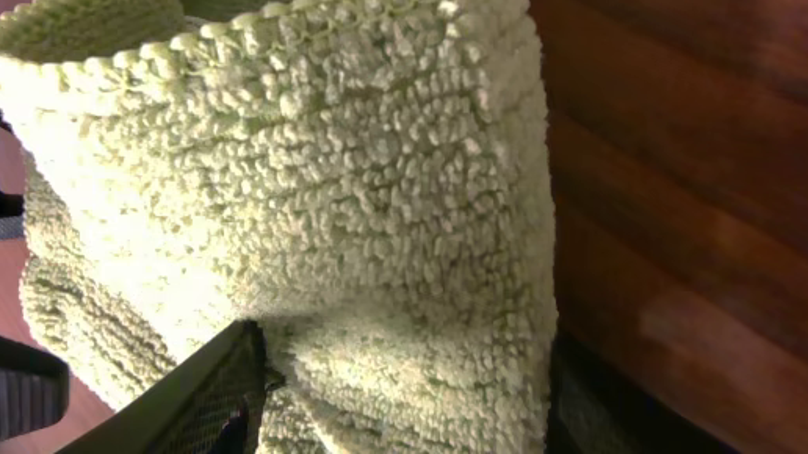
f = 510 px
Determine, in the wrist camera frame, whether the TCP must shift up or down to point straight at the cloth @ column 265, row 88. Up.
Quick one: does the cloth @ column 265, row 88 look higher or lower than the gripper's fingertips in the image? Higher.
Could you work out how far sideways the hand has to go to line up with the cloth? Left by 1.7 centimeters.
